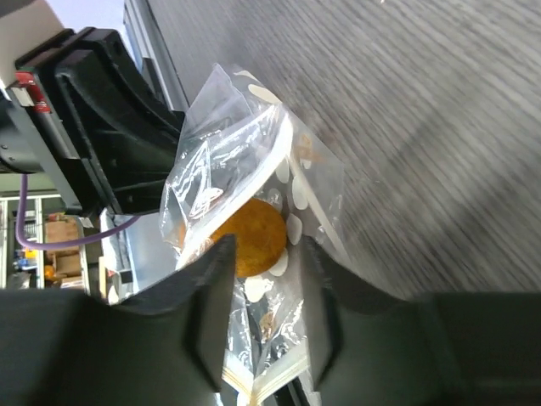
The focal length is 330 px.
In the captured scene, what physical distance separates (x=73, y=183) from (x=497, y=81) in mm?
203

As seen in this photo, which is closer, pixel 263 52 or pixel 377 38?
pixel 377 38

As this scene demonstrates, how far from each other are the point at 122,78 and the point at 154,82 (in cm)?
26.2

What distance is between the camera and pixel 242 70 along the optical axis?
22.4 centimetres

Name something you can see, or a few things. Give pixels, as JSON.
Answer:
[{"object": "white zip strip", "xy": [279, 386]}]

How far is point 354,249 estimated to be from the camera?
0.149 m

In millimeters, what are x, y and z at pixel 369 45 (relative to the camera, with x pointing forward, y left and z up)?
(132, -40, 63)

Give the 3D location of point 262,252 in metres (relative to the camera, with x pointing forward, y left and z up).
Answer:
(0.168, 0.004, -0.025)

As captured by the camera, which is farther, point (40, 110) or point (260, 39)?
point (260, 39)

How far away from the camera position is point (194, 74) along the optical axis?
312 millimetres

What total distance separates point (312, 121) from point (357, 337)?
13.1cm

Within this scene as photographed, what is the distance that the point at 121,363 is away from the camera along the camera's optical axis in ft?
0.153

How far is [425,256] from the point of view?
0.387 ft

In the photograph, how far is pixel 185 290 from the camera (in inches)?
3.23

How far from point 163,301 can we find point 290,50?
5.96 inches

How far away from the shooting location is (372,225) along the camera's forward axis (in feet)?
0.456

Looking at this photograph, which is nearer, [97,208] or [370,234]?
[370,234]

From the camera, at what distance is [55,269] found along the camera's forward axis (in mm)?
3215
